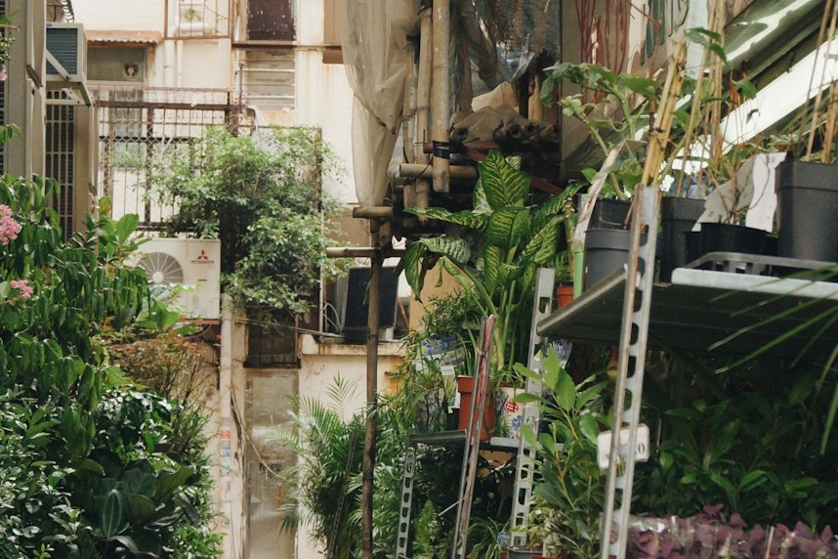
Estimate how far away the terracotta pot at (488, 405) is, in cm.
487.5
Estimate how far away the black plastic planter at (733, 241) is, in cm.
243.9
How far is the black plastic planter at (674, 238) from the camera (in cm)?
260.2
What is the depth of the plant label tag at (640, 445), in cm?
264.1
